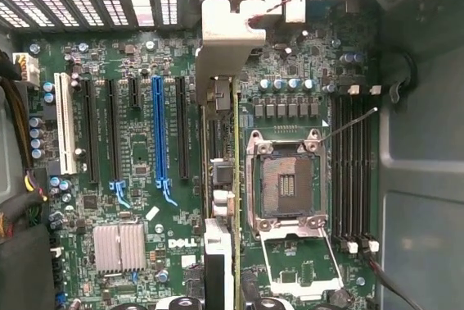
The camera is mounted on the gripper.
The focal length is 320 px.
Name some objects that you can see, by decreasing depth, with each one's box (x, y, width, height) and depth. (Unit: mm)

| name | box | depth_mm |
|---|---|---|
| metal cpu socket | [260, 154, 54, 64] | 304 |
| black memory slot | [362, 98, 13, 137] | 304 |
| black memory slot | [347, 98, 7, 138] | 302 |
| black memory slot | [330, 98, 9, 139] | 301 |
| black memory slot | [353, 97, 10, 138] | 300 |
| black memory slot | [341, 96, 8, 141] | 299 |
| silver heatsink | [93, 222, 53, 51] | 297 |
| black memory slot | [175, 77, 14, 103] | 290 |
| blue expansion slot | [151, 75, 27, 131] | 289 |
| black memory slot | [106, 80, 16, 101] | 288 |
| black memory slot | [82, 80, 17, 104] | 284 |
| black expansion slot | [128, 77, 12, 31] | 284 |
| white expansion slot | [54, 73, 23, 102] | 276 |

